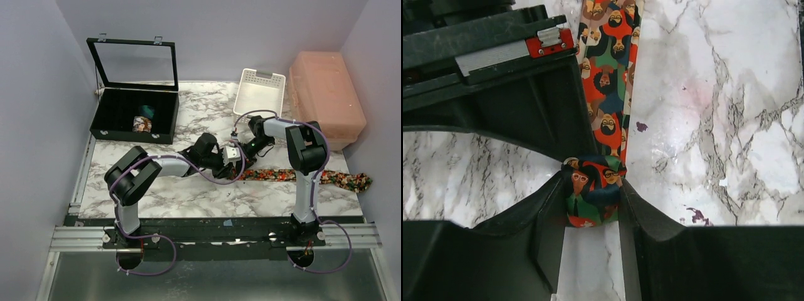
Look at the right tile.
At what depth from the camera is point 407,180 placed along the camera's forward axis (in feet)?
0.562

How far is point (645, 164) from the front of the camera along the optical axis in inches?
7.36

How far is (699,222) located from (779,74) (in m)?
0.148

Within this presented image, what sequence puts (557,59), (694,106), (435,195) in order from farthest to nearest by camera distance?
(694,106) > (435,195) > (557,59)

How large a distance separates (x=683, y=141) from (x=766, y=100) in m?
0.084

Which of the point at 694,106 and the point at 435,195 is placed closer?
the point at 435,195

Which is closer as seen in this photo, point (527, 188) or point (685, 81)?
point (527, 188)

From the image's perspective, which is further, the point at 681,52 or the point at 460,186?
the point at 681,52

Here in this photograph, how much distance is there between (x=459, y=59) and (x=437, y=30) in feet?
0.037

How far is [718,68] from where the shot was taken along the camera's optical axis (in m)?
0.208

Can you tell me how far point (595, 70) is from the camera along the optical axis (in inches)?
7.37

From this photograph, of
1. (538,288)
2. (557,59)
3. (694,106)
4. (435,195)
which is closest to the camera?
(538,288)

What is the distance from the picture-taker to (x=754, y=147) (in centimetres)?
19.7

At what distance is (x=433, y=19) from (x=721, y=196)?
20.0 cm

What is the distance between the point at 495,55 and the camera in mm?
99

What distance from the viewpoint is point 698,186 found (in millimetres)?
187

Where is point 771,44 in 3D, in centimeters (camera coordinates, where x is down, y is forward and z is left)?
(-9.7, 21.6, -14.8)

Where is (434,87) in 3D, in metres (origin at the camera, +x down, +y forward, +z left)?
(-0.028, 0.104, 0.073)

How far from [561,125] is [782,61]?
20.5cm

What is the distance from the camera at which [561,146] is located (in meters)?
0.152

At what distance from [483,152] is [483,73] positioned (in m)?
0.093

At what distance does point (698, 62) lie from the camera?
20.7 cm

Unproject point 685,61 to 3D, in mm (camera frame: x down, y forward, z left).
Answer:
(-78, 206, -68)
